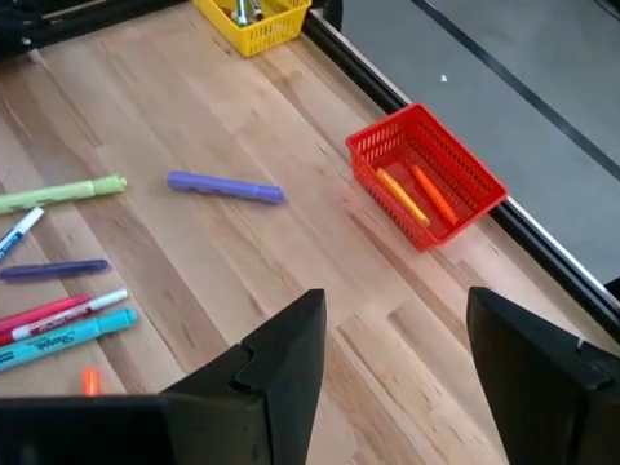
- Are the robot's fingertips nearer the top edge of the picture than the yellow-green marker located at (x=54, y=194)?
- No.
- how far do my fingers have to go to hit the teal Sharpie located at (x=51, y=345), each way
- Left: 27.3 centimetres; down: 15.7 centimetres; forward: 19.8 centimetres.
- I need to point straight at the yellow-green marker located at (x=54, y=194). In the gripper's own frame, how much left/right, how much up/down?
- Left: 31.5 centimetres; down: 5.4 centimetres.
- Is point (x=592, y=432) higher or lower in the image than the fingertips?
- Lower.
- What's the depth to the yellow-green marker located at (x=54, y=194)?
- 41.2 centimetres.
